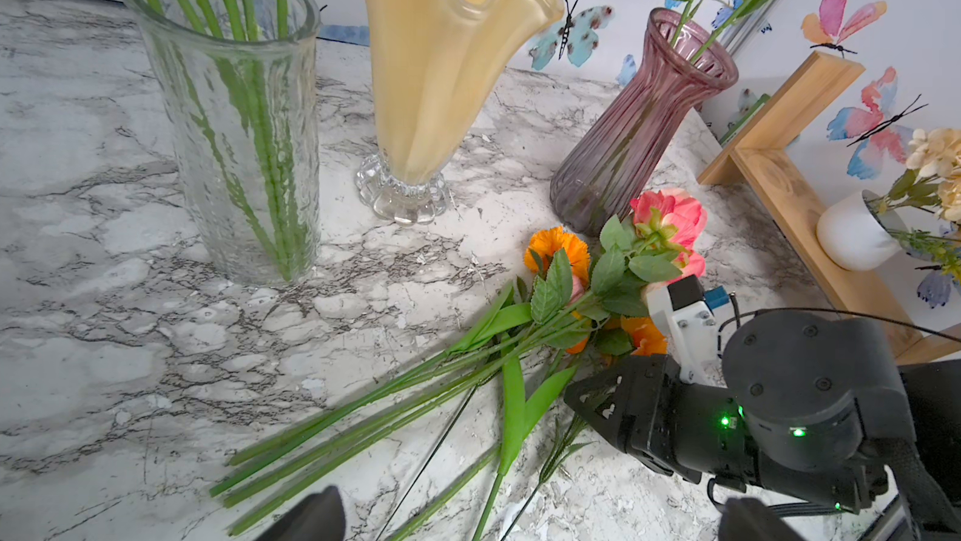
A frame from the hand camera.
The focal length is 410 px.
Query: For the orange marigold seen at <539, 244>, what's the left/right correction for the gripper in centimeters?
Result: 1.0 right
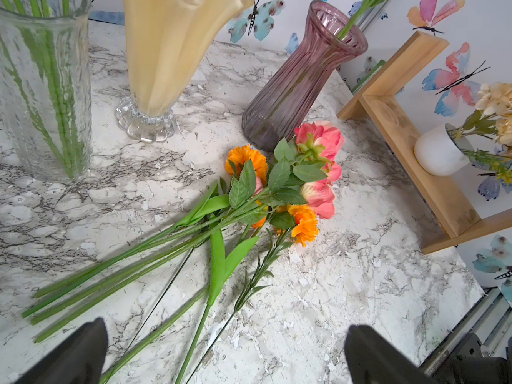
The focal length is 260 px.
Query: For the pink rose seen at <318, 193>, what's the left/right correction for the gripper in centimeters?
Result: 13.9 right
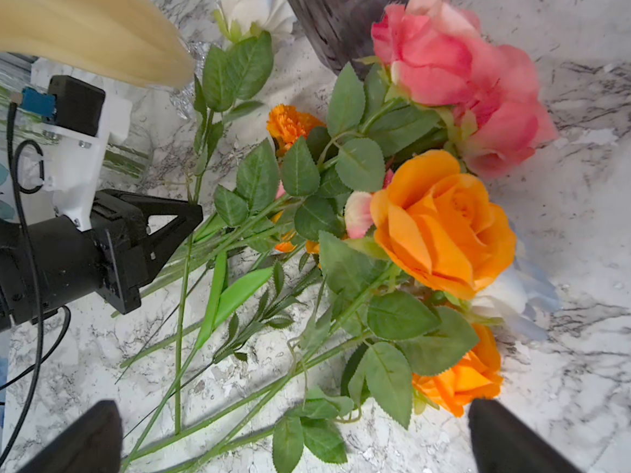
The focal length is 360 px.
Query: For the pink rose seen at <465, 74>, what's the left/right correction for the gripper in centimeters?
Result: 10.1 right
